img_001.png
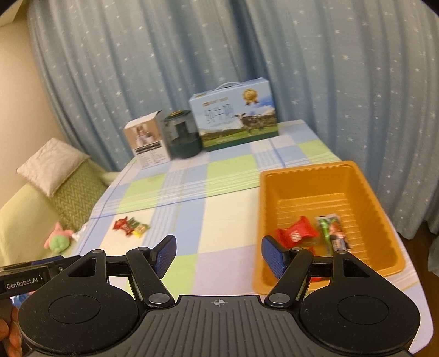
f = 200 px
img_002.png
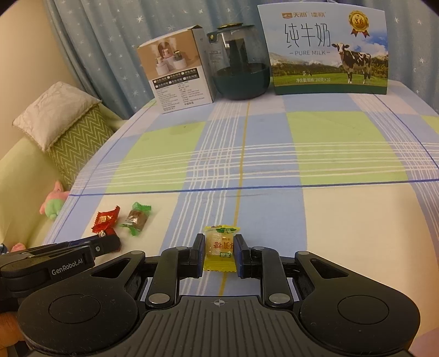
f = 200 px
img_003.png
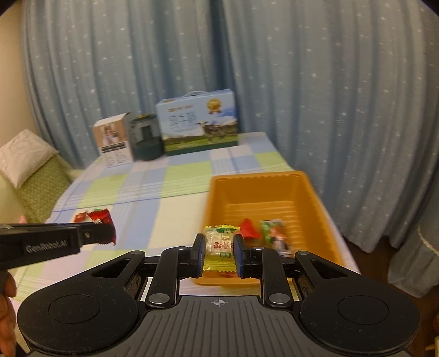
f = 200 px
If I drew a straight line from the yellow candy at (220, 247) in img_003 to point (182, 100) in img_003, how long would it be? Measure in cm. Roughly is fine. 65
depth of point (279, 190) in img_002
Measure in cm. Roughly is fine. 22
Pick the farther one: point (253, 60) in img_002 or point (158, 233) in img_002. point (253, 60) in img_002
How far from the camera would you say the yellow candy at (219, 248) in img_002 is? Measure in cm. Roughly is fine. 13
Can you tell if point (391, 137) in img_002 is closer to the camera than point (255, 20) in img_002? yes
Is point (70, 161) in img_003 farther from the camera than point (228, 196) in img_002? yes
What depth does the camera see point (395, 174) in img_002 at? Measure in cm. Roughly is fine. 18
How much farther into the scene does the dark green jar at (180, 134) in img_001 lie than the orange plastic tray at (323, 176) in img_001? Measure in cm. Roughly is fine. 32
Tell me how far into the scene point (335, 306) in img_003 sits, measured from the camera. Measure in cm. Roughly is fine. 5
